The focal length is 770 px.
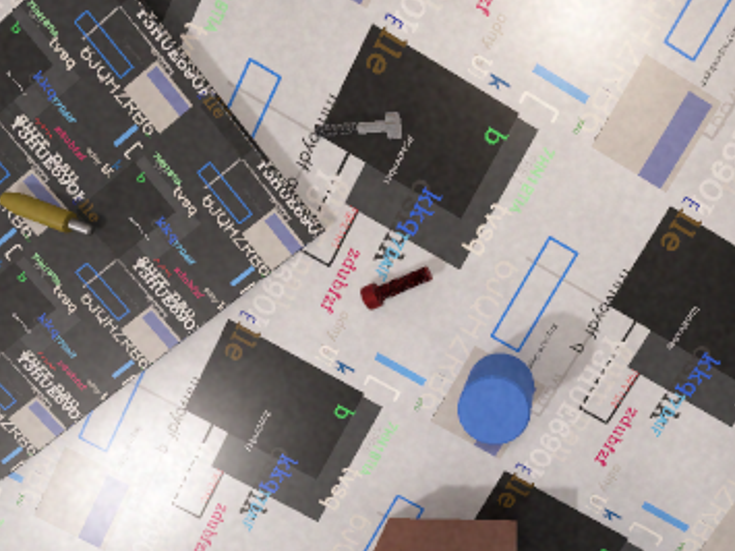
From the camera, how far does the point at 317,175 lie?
1.294 ft

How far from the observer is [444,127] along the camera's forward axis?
374 mm

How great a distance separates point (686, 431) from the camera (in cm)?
36.9

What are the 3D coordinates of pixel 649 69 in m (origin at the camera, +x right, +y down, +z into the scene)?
(0.130, -0.096, 0.345)

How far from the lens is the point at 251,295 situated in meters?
0.414

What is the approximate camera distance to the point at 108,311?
42.4cm

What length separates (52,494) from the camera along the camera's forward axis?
465 mm

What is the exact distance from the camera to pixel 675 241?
0.354 m

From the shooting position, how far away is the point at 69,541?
18.45 inches
